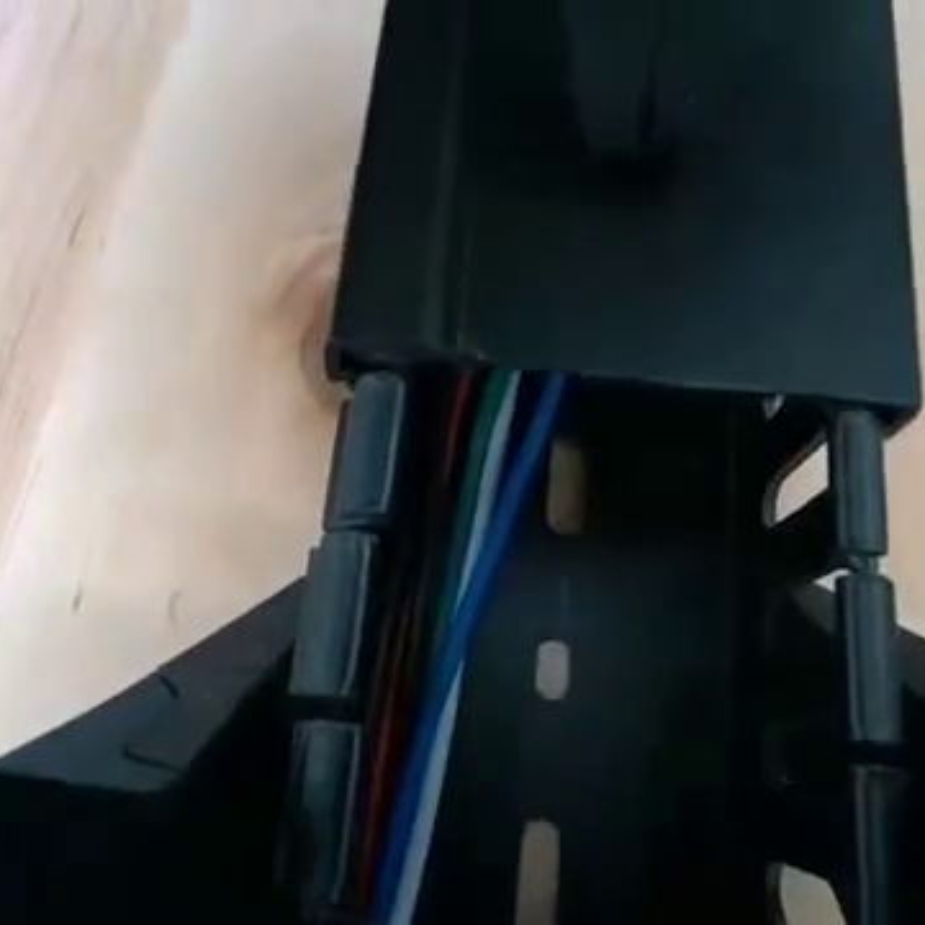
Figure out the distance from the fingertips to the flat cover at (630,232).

5.3 centimeters

